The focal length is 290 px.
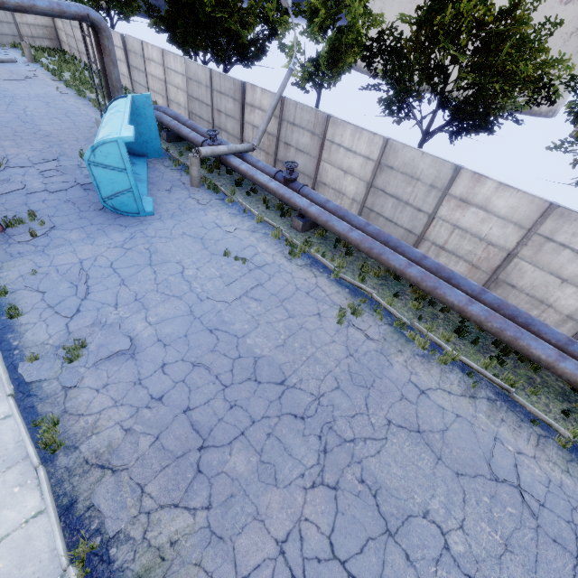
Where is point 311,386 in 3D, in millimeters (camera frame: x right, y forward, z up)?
(535, 6992, -2371)

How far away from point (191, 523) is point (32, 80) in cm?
3131

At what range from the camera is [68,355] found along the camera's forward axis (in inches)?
258

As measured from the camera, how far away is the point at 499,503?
5.80 m

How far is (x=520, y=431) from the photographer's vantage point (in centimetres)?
705

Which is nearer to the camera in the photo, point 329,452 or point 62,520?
point 62,520

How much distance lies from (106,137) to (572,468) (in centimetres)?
1533

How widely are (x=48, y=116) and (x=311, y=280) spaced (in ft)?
62.8

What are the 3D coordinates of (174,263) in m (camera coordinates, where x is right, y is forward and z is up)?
(-3.73, 9.44, 0.84)

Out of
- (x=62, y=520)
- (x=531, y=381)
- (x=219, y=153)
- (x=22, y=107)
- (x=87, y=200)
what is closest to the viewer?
(x=62, y=520)

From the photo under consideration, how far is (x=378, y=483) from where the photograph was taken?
570 cm

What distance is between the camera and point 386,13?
62.7 m

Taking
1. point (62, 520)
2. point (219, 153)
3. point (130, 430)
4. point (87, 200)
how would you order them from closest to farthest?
point (62, 520), point (130, 430), point (87, 200), point (219, 153)

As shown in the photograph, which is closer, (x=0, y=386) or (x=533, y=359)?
(x=0, y=386)

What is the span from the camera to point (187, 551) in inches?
179

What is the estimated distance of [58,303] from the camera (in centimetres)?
748

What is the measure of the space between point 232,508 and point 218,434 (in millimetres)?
1276

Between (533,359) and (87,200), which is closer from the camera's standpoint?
(533,359)

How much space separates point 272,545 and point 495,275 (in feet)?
34.2

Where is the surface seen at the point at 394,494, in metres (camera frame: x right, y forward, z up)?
(2.04, 5.61, -3.99)

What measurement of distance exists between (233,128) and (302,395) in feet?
52.4

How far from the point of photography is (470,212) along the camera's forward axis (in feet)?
32.9

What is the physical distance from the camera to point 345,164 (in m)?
12.7
